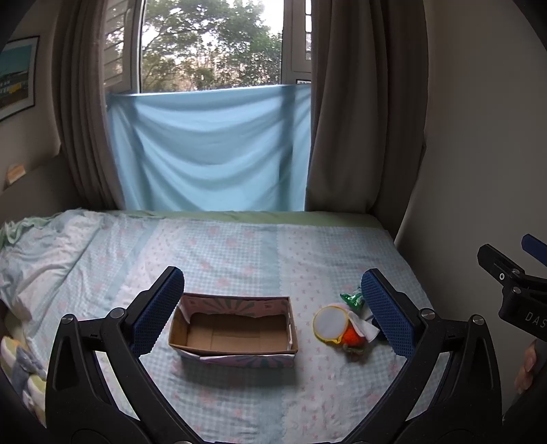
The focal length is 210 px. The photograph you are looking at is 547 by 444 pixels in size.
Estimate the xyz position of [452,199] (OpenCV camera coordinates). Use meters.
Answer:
(0.746, -0.038, 0.642)

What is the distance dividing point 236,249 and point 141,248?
17.45 inches

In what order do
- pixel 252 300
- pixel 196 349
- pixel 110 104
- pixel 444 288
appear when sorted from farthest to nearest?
pixel 110 104 → pixel 444 288 → pixel 252 300 → pixel 196 349

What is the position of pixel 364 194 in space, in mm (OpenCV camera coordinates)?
(462, -71, 998)

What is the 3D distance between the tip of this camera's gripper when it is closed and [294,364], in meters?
0.509

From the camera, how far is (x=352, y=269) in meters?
0.747

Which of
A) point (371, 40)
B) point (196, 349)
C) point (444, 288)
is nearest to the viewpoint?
point (196, 349)

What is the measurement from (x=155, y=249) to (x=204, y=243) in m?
0.232

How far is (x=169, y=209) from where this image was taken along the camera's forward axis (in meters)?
1.324

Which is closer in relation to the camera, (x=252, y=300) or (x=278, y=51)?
(x=252, y=300)

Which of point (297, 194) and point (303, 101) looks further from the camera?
point (297, 194)

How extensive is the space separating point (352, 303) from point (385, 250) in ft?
1.215

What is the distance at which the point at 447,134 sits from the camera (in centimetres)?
63.5

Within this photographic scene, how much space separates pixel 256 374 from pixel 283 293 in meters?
0.293

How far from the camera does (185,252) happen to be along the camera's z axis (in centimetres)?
81.2

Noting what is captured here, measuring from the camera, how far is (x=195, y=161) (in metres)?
1.149

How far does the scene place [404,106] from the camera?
2.499 ft

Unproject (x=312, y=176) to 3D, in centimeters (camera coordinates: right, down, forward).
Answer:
(19.0, -16.1, 102.2)

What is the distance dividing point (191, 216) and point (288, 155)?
623mm

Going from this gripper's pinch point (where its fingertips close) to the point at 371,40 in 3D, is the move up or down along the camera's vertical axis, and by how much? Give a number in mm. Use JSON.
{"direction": "up", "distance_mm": 732}

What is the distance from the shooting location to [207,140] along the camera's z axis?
1.094m

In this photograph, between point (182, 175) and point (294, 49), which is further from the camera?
point (182, 175)

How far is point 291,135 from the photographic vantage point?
109.7 cm

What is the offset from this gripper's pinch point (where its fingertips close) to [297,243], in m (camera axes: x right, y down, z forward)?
(0.102, 0.110, 0.744)

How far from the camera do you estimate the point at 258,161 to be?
3.838 feet

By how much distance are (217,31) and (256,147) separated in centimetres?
72.3

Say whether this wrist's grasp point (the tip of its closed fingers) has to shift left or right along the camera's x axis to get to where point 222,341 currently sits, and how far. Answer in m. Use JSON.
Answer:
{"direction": "left", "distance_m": 0.147}
